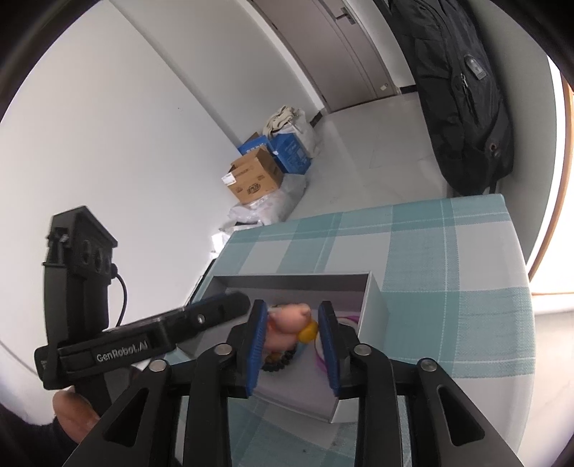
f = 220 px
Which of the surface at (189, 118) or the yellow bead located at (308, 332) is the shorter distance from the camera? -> yellow bead located at (308, 332)
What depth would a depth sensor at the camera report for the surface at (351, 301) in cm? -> 16.9
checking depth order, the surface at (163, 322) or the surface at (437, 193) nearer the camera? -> surface at (163, 322)
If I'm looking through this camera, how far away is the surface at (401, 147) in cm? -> 106.1
